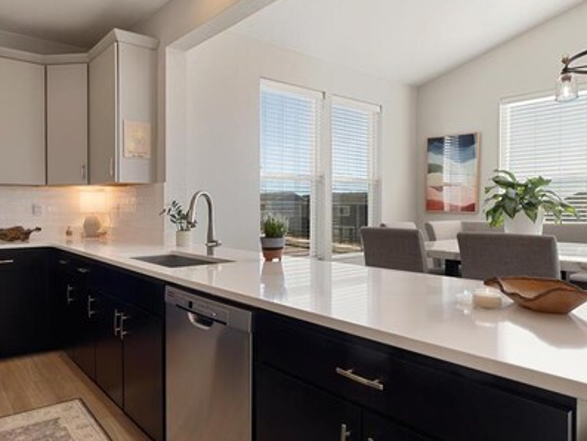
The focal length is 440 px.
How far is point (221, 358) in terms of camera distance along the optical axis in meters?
1.61

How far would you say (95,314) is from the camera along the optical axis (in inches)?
102

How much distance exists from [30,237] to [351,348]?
3444 millimetres

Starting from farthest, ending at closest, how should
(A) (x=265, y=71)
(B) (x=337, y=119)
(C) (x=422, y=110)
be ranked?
(C) (x=422, y=110)
(B) (x=337, y=119)
(A) (x=265, y=71)

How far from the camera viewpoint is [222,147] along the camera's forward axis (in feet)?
12.2

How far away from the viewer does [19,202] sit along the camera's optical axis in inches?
142

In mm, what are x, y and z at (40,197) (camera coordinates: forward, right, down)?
(3716, -2257, -204)

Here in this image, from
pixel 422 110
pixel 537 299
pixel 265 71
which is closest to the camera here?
pixel 537 299

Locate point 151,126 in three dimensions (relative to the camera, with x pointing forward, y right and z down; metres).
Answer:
(3.27, -1.09, -0.72)

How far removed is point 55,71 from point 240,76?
1.54 meters

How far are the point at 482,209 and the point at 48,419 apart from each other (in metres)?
4.83

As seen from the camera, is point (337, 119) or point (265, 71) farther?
point (337, 119)

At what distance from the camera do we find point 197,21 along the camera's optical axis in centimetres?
280

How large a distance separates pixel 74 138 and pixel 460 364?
3.42 metres

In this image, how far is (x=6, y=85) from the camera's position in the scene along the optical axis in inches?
127

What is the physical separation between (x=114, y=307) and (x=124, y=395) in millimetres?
466

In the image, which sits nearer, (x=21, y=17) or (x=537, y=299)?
(x=537, y=299)

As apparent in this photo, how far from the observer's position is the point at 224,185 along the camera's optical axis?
3745 mm

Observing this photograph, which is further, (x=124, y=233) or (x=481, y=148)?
(x=481, y=148)

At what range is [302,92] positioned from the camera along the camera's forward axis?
445cm

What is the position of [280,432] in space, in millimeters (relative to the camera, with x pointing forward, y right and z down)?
(1396, -47, 661)

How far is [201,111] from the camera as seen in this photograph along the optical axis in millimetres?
3572

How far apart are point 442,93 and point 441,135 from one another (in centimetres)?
51
